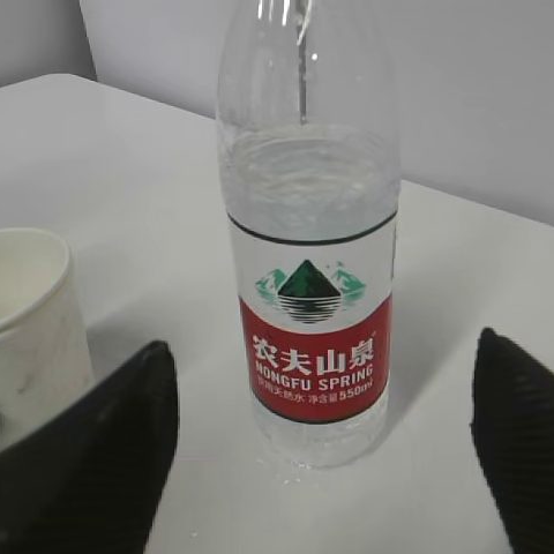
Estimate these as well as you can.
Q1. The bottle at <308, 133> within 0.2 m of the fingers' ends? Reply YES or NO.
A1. YES

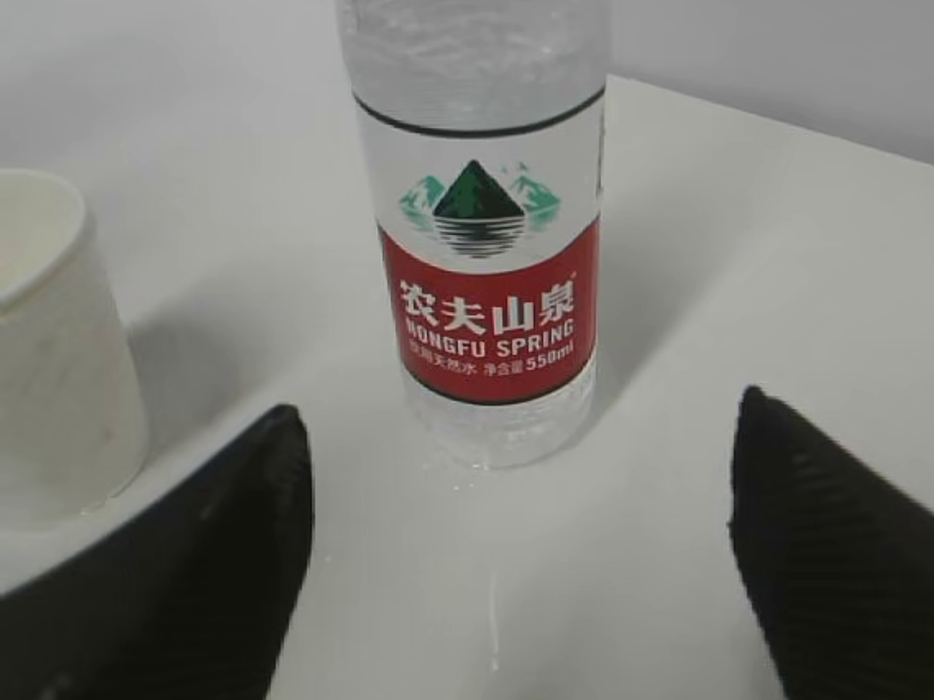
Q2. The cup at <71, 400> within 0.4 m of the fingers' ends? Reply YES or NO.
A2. YES

